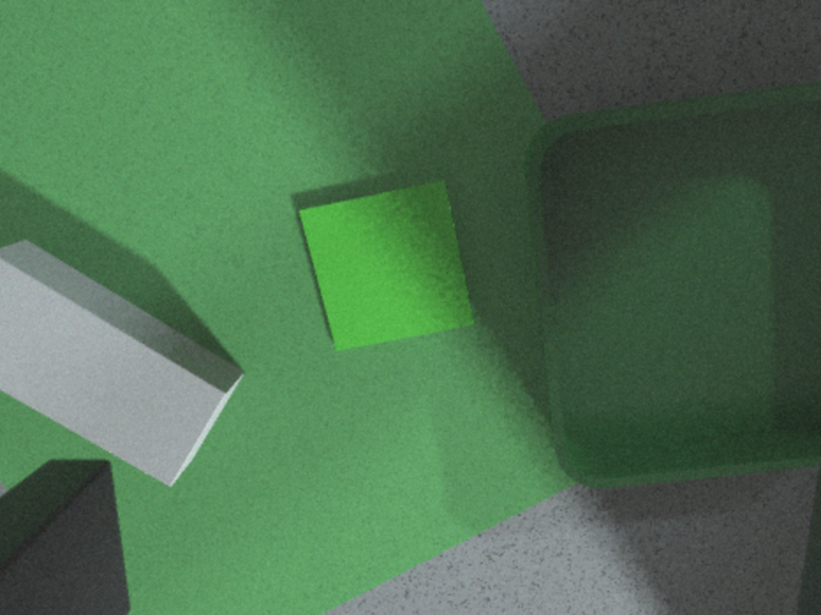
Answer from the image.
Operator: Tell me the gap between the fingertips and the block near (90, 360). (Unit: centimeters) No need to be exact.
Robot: 26 cm.
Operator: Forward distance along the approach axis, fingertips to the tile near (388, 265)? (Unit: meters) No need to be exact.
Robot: 0.23 m.
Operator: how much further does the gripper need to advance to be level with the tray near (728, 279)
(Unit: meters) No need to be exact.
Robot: 0.23 m.
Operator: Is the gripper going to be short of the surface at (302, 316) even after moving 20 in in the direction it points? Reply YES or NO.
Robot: NO.
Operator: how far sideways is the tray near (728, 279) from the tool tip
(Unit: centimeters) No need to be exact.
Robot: 10 cm right.
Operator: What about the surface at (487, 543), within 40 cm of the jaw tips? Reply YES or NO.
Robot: YES.
